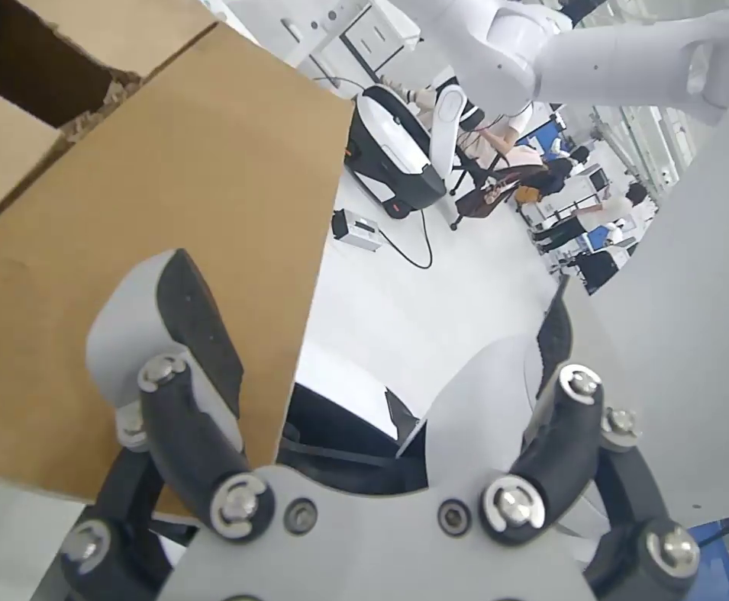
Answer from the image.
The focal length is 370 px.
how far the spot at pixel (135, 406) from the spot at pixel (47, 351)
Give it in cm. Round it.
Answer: 4 cm
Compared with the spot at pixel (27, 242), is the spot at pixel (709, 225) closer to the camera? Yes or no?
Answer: no
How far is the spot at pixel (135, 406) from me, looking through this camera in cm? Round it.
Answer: 8 cm
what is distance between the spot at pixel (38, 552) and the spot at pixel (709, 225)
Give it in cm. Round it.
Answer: 47 cm
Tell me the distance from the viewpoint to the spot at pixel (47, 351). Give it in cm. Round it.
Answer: 10 cm
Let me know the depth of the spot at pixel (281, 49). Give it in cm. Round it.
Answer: 189 cm
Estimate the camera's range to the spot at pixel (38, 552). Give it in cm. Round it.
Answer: 22 cm
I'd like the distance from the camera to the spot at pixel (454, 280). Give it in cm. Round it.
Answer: 243 cm
